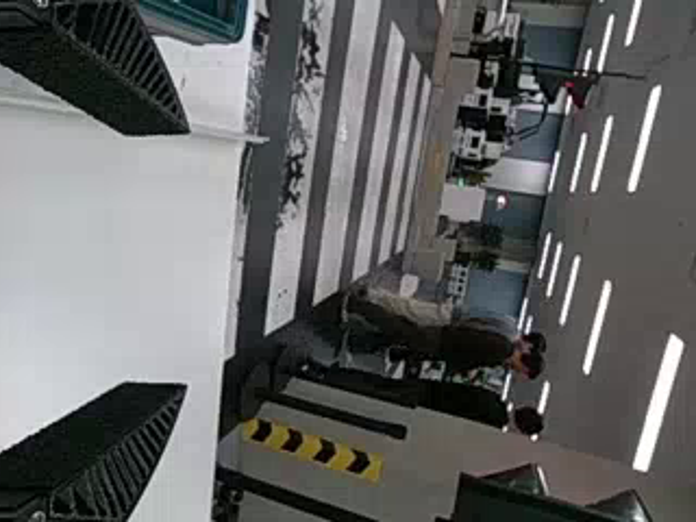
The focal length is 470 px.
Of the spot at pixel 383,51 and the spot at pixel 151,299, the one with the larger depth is the spot at pixel 383,51.
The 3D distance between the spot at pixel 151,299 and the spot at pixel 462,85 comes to 6.6 m.
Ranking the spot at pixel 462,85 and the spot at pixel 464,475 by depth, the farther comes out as the spot at pixel 462,85.
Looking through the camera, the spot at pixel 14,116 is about 0.4 m away.
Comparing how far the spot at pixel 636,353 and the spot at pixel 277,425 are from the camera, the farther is the spot at pixel 636,353.
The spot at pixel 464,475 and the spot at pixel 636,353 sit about 3.7 m from each other.
